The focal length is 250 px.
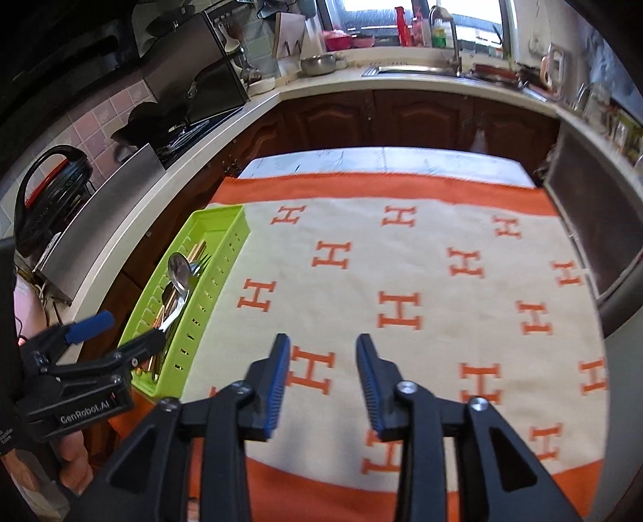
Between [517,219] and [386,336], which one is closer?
[386,336]

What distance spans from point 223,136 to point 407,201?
0.495m

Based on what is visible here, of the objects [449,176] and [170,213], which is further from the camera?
[170,213]

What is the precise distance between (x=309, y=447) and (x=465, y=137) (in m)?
1.005

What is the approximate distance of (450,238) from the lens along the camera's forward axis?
0.297 metres

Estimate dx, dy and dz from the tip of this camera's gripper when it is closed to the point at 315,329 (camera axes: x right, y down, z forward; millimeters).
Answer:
(-8, 21, 133)

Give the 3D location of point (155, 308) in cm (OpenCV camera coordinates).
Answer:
(-25.6, 4.9, 31.3)

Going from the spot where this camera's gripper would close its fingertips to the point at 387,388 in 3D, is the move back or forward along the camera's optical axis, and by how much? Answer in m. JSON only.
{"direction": "back", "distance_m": 0.047}

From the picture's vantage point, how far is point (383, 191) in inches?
14.96

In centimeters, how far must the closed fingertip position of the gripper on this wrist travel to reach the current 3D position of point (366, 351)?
2.9

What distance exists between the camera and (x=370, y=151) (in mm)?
484

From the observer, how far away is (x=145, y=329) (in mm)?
292

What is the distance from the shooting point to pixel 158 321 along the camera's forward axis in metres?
0.305

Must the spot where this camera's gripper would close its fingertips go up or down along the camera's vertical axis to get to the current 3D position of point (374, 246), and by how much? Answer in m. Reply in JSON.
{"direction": "up", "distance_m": 0.076}

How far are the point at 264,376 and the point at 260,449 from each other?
174 millimetres

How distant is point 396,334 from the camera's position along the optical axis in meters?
0.241

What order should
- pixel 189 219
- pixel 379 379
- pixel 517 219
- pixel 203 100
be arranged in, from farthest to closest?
1. pixel 203 100
2. pixel 189 219
3. pixel 517 219
4. pixel 379 379

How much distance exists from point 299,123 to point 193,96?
443 mm

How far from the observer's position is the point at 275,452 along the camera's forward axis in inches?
7.45

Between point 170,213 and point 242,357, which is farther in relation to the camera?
point 170,213

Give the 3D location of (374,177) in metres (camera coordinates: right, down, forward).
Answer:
(0.094, -0.177, 0.407)

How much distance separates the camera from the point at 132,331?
271 millimetres

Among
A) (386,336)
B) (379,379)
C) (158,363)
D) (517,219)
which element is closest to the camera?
(379,379)

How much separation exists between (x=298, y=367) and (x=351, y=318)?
7.7 cm

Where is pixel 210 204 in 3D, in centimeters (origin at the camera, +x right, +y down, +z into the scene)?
(-23.2, -15.0, 45.7)

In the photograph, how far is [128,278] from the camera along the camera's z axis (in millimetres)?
365

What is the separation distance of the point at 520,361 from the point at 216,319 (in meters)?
0.367
